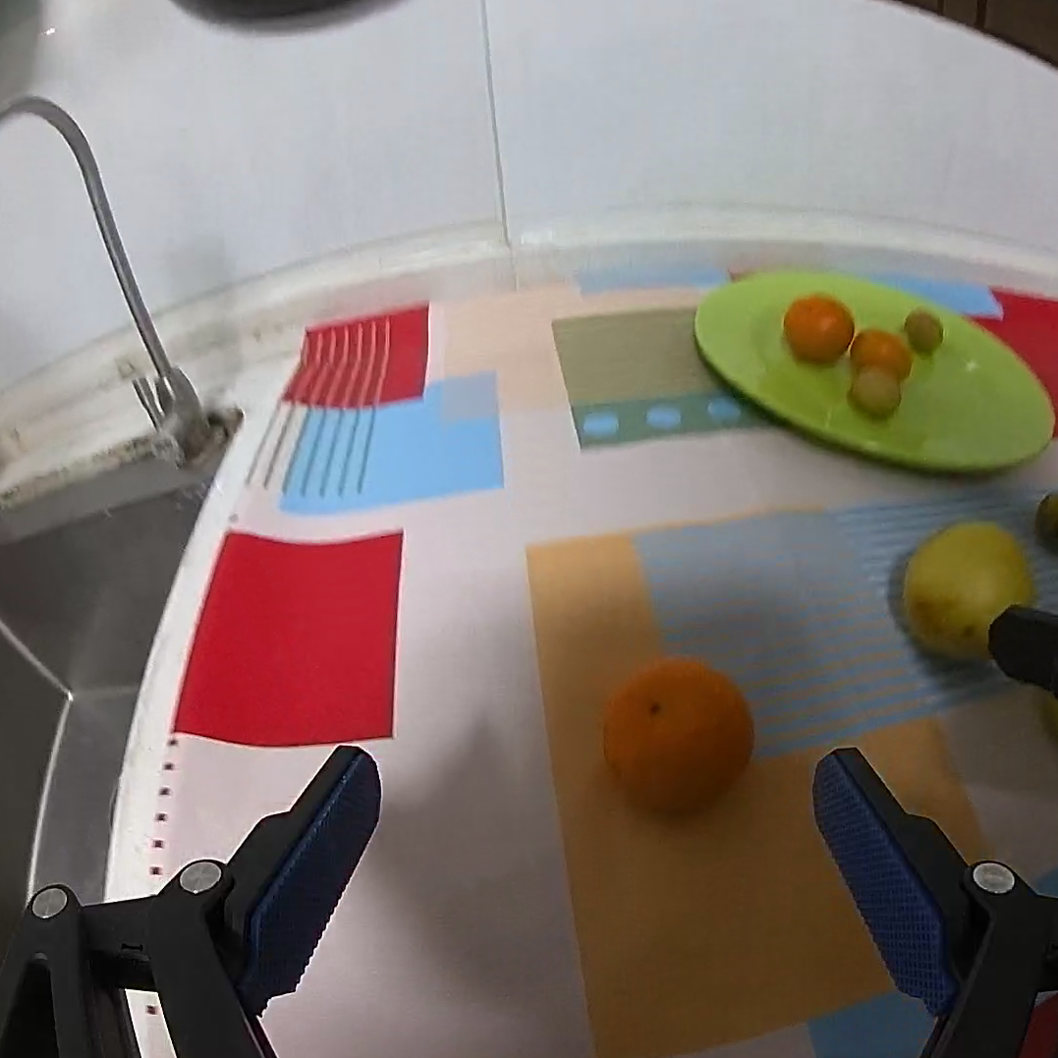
Would a person carrying the tap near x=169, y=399 over to the orange near x=677, y=727 have to move it toward the right or the left side of the photo? right
Is the orange near x=677, y=727 under 80mm wide? yes
Looking at the frame, which way is the tap from the orange near x=677, y=727, up or down? up
Does moving the orange near x=677, y=727 to where the tap is mean moving it farther from the camera or closer to the camera? farther
